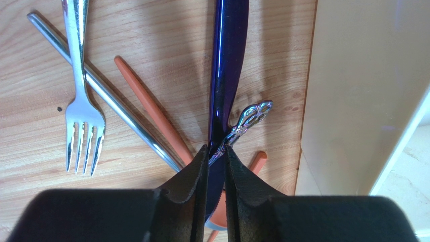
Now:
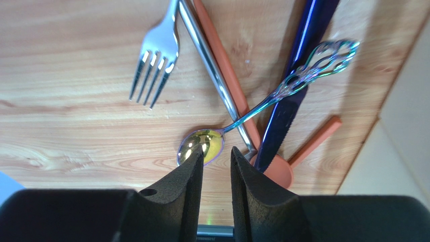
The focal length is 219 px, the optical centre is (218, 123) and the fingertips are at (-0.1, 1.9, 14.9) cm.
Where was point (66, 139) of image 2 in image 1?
[1, 211]
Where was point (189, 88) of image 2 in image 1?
[114, 149]
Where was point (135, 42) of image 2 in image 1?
[44, 117]
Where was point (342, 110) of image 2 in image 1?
[268, 146]
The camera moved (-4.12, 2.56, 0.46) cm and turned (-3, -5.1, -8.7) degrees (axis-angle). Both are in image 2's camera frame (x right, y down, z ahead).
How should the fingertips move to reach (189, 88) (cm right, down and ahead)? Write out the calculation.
Match in image 1: (114, 149)
Lens distortion: small
With the camera's turn undone = (114, 149) rotated by (3, 5.1, 8.7) degrees = (135, 123)
Parallax in x = 135 − 189 = -54 px
Pixels from centre = 135 − 218 = -83 px
Depth = (focal length × move right − pixels from centre × move ahead) / parallax = (219 × (-4.12) − (-83) × 0.46) / (-54) = (-902.28 − (-38.18)) / (-54) = -864.1 / (-54) = 16.0 cm
Right of the camera = (x − centre x) × depth / focal length = (189 − 218) × 16.0 / 219 = -2.1 cm
Down from the camera = (y − centre y) × depth / focal length = (88 − 123) × 16.0 / 219 = -2.6 cm
From the fingertips = (right, down, depth) − fingertips = (-2.1, -2.6, 16.0) − (-0.1, 1.9, 14.9) = (-2.0, -4.5, 1.1) cm
Between the fingers? no
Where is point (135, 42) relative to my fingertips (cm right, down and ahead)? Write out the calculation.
Match in image 1: (44, 117)
Lens distortion: small
With the camera's turn undone = (44, 117) rotated by (3, 5.1, 8.7) degrees = (76, 83)
Parallax in x = 76 − 135 = -59 px
Pixels from centre = 76 − 218 = -142 px
Depth = (focal length × move right − pixels from centre × move ahead) / parallax = (219 × (-4.12) − (-142) × 0.46) / (-59) = (-902.28 − (-65.32)) / (-59) = -836.96 / (-59) = 14.2 cm
Right of the camera = (x − centre x) × depth / focal length = (135 − 218) × 14.2 / 219 = -5.4 cm
Down from the camera = (y − centre y) × depth / focal length = (42 − 123) × 14.2 / 219 = -5.3 cm
From the fingertips = (right, down, depth) − fingertips = (-5.4, -5.3, 14.2) − (-0.1, 1.9, 14.9) = (-5.3, -7.2, -0.7) cm
Between the fingers? no
